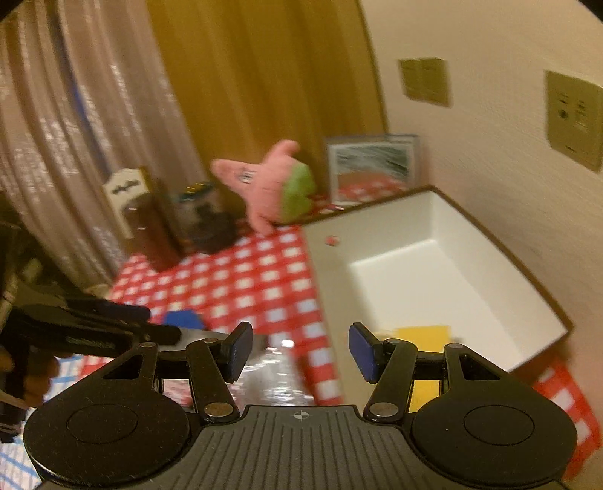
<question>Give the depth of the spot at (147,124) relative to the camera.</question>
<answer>1251 millimetres</answer>
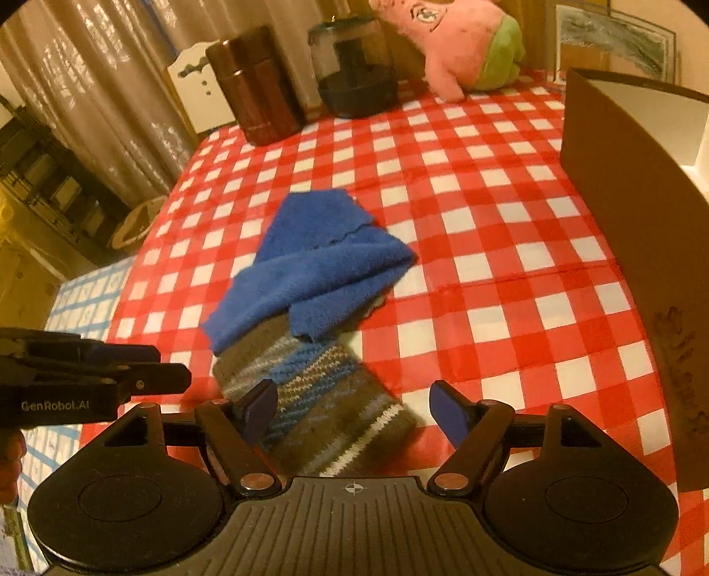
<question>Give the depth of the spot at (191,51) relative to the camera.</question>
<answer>897 millimetres</answer>
